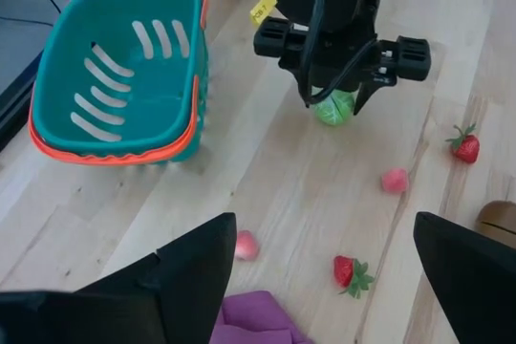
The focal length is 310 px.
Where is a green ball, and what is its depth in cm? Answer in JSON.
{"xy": [334, 109], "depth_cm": 37.9}
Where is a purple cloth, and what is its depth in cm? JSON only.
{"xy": [254, 321], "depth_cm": 30.6}
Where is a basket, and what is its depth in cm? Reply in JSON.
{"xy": [118, 105], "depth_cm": 41.0}
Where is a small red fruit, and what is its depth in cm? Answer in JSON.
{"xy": [464, 143], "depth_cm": 37.4}
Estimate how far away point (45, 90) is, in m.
0.311
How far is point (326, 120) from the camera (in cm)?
39.1
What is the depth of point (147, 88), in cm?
42.6
